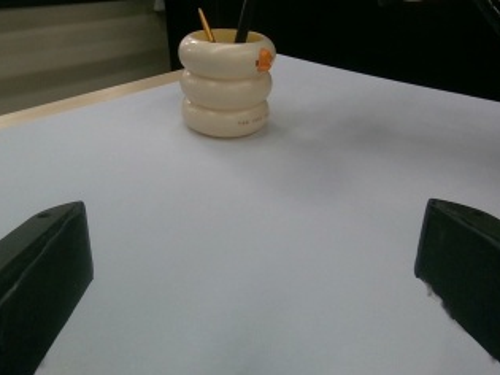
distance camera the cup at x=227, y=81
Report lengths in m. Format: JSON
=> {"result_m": 0.346}
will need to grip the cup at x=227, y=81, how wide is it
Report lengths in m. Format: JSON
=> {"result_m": 0.096}
